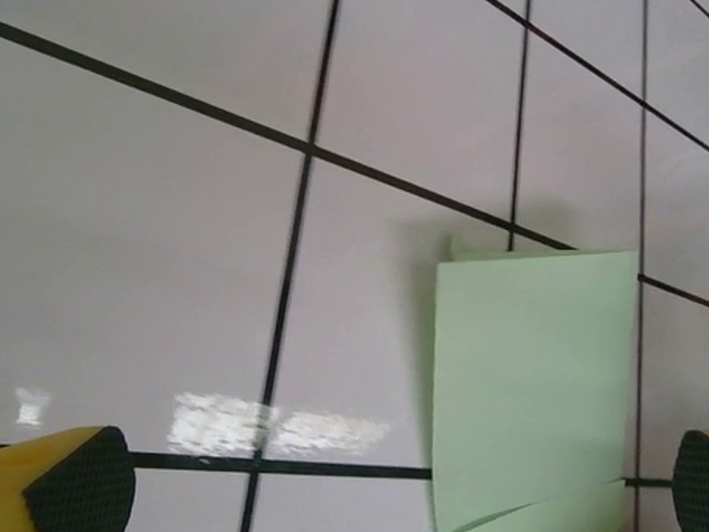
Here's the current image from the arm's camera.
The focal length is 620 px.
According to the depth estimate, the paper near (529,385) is 24.6 centimetres from the camera.
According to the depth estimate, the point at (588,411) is 26.2 centimetres from the camera.
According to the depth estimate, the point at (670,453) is 30.8 centimetres from the camera.
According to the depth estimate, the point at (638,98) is 32.8 centimetres from the camera.
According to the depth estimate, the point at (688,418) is 32.1 centimetres from the camera.
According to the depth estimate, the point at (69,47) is 16.5 centimetres from the camera.
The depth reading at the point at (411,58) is 23.4 centimetres.
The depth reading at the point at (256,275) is 18.9 centimetres.
